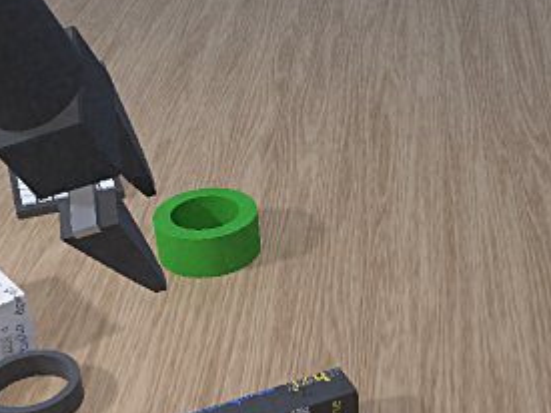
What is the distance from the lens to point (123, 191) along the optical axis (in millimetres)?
1312

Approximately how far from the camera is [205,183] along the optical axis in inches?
52.71

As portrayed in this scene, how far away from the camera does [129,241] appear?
0.530m

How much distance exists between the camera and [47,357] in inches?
39.53

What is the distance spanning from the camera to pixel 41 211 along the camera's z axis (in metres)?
1.293

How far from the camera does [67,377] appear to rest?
1002 millimetres

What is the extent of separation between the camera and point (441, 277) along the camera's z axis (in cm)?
111.2

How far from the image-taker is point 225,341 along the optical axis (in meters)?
1.041

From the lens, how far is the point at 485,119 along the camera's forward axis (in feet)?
4.723

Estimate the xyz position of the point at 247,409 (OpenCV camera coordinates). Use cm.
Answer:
(-2.3, 16.8, 88.2)

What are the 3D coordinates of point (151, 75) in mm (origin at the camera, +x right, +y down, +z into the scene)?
(-189, -199, 1669)
